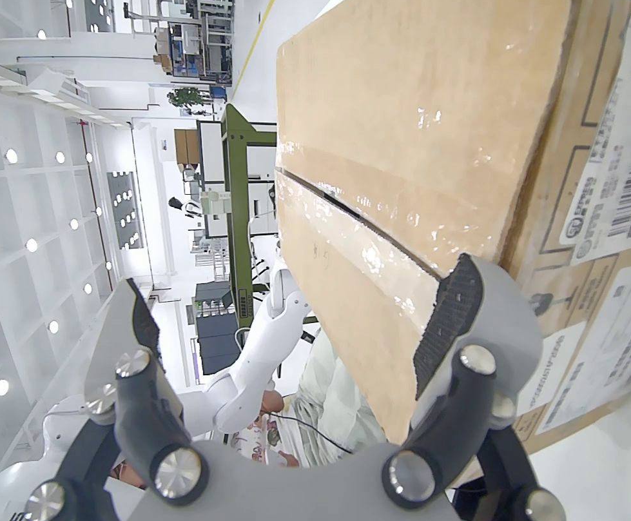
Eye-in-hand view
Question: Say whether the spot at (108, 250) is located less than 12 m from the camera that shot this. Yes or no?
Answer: yes

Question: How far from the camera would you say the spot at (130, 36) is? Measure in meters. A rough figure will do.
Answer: 4.69 m

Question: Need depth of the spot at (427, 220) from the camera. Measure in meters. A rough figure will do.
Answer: 0.13 m

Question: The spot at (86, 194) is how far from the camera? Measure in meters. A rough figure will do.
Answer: 5.93 m

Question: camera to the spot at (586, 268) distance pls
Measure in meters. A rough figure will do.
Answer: 0.10 m

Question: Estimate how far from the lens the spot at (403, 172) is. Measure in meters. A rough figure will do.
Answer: 0.14 m

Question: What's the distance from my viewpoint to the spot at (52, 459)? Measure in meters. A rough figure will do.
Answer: 0.39 m

